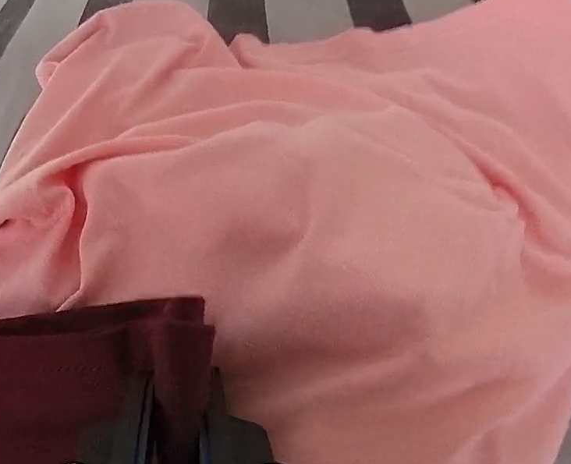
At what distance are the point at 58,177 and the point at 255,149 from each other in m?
0.060

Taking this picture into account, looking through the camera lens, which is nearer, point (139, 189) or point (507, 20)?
point (139, 189)

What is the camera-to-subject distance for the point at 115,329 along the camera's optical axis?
0.374ft

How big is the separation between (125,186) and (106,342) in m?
0.043

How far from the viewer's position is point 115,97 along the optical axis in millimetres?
156

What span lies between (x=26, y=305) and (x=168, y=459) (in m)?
0.062

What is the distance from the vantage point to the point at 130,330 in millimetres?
113

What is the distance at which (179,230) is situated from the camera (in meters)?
0.124

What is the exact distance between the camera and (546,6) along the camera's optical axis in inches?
8.13

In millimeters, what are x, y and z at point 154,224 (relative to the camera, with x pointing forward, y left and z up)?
(124, 35, 2)

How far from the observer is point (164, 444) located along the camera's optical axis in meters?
0.096

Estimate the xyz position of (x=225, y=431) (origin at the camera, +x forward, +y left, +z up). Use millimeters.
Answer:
(86, 10, -38)

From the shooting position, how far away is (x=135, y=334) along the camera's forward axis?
0.112 meters

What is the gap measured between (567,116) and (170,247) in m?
0.180

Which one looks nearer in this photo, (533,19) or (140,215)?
(140,215)

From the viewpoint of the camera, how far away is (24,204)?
4.97 inches

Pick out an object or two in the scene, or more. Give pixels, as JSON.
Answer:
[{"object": "pink shirt", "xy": [332, 201]}]
